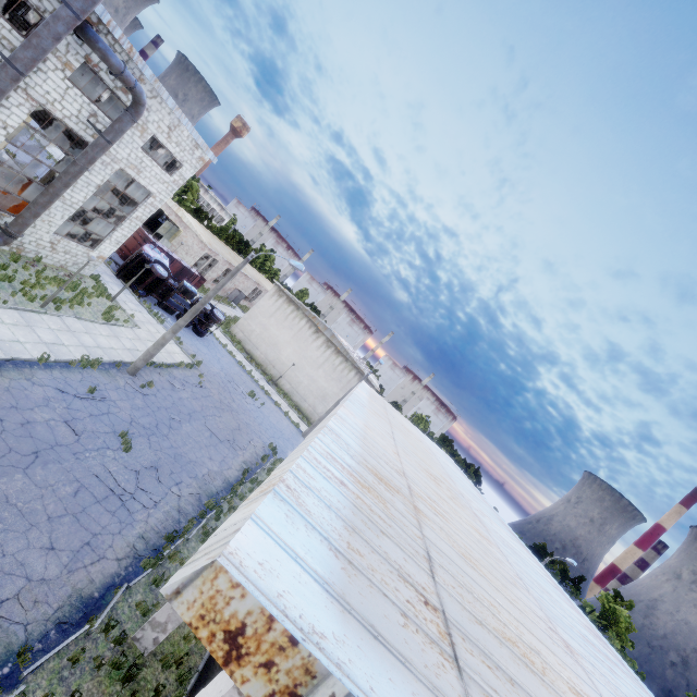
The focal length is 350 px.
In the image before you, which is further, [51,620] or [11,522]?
[11,522]

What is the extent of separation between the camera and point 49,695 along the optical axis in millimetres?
7082

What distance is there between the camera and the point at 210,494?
15.9m

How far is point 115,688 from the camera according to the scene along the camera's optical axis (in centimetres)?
799

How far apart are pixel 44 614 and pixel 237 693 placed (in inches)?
384

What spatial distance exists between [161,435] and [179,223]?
34.2 metres

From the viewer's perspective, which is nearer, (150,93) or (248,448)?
(150,93)

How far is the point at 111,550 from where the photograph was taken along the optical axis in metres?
10.3

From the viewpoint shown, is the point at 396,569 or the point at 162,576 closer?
the point at 396,569

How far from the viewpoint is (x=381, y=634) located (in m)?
1.91

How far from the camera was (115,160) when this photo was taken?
18250 millimetres

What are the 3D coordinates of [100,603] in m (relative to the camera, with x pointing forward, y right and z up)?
(9.05, -6.43, -6.63)

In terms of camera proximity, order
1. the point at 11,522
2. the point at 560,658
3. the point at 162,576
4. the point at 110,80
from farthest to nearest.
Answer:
the point at 110,80, the point at 162,576, the point at 11,522, the point at 560,658

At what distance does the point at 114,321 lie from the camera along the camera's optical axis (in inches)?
825

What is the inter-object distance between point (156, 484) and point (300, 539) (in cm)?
1434

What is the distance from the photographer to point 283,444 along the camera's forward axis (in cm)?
2755

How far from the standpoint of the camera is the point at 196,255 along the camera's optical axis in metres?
41.8

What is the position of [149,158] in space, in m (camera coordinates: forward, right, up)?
(19.53, -11.14, 10.65)

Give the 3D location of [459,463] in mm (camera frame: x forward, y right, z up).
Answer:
(57406, 18209, -18926)

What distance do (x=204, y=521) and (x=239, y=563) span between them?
1482cm

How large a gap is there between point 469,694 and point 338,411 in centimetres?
479

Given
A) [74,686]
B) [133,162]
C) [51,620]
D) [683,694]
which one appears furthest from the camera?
[683,694]

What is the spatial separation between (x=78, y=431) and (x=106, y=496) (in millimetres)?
2756
